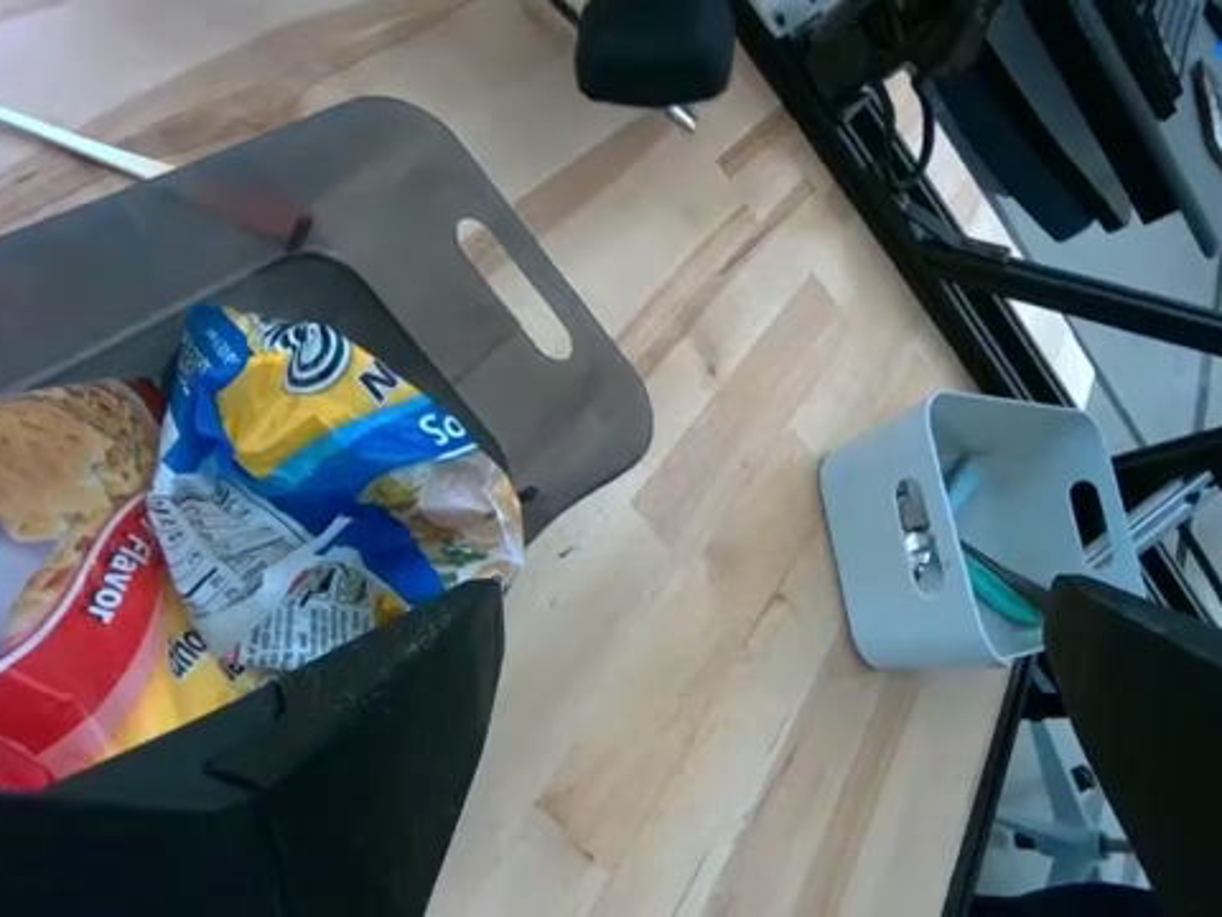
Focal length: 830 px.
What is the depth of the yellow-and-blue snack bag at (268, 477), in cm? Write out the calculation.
True span ≈ 6.7 cm
Edges: (153, 524), (442, 408)
Span in pixels = √((442 - 153)² + (524 - 408)²) = 311 px
Depth = focal length · true span / span in pixels = 830 · 6.7 / 311 = 17.9 cm
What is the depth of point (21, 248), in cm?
17.9
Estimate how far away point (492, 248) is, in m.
0.29
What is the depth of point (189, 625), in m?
0.18
